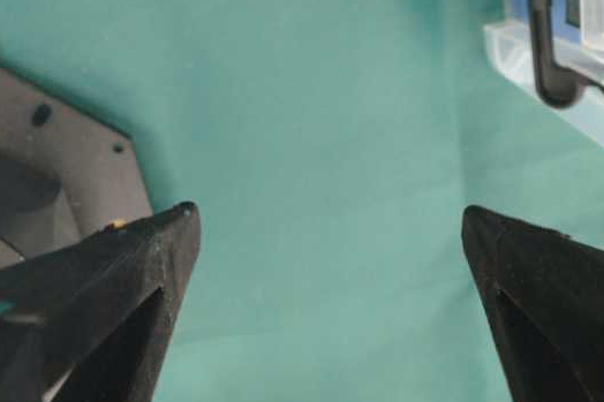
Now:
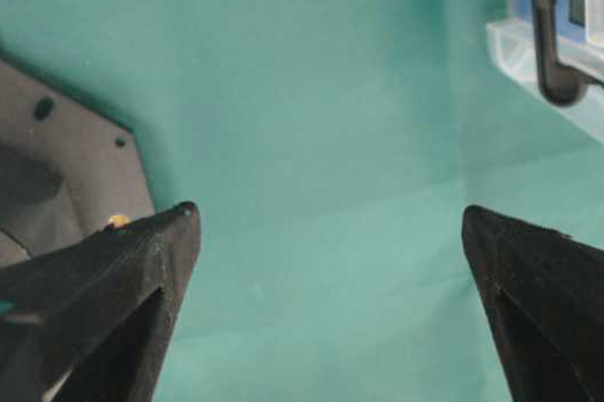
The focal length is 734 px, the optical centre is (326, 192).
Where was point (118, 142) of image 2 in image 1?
[116, 148]
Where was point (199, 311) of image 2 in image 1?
[199, 315]
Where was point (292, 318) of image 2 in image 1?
[292, 321]
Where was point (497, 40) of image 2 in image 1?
[495, 42]
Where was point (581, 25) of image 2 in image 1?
[577, 27]
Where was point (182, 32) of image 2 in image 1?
[179, 37]
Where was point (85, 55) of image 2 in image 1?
[83, 61]
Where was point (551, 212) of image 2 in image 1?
[551, 213]
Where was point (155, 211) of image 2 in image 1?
[154, 212]
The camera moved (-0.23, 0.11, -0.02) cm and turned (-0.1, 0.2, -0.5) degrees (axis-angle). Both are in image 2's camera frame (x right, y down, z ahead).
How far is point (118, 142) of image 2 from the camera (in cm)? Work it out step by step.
Match in image 1: (116, 148)
Lens distortion: small
Corrected for the turn = (116, 148) rotated by (0.1, -0.2, 0.5) degrees = (114, 145)
Shift in x = 114 - 118 = -4 px, too small to triangulate
Depth by eye ~ 39.7 cm
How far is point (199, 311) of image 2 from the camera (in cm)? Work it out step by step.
Match in image 1: (199, 315)
Lens distortion: small
Corrected for the turn = (199, 315) rotated by (0.1, -0.2, 0.5) degrees = (195, 313)
Shift in x = 195 - 199 = -4 px, too small to triangulate
Depth by eye ~ 45.4 cm
